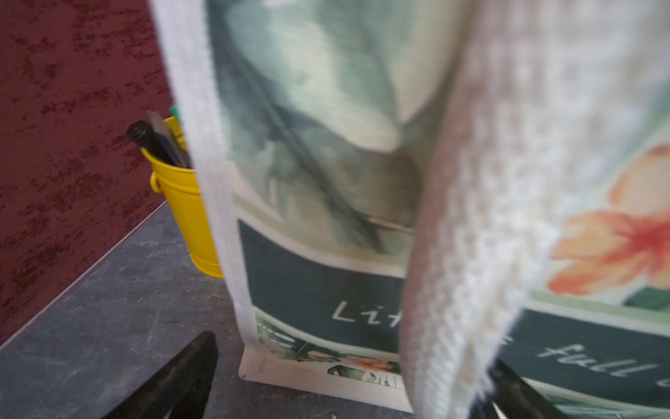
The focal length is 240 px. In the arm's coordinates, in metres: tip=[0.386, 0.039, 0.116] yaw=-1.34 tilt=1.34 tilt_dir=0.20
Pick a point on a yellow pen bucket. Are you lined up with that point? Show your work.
Yellow pen bucket: pixel (173, 182)
Where the gripper would land if lowered vertically: (310, 409)
Gap right in the image ≈ -0.108 m
Gap up in the image ≈ 0.092 m
Image right, in the arm's axes = (cos(yaw), sin(yaw)) = (cos(-1.34), sin(-1.34)) = (0.229, -0.973)
Image up, in the arm's axes = (-sin(yaw), cos(yaw)) = (0.973, 0.229)
Move = gap right × image right + gap up × image up = -0.108 × (0.229, -0.973) + 0.092 × (0.973, 0.229) = (0.065, 0.126) m
Target = tip + move = (0.386, 0.039) + (0.065, 0.126) = (0.451, 0.165) m
Distance to move = √(0.065² + 0.126²) = 0.142 m
Lined up (within 0.02 m)? 0.142 ≥ 0.02, so no
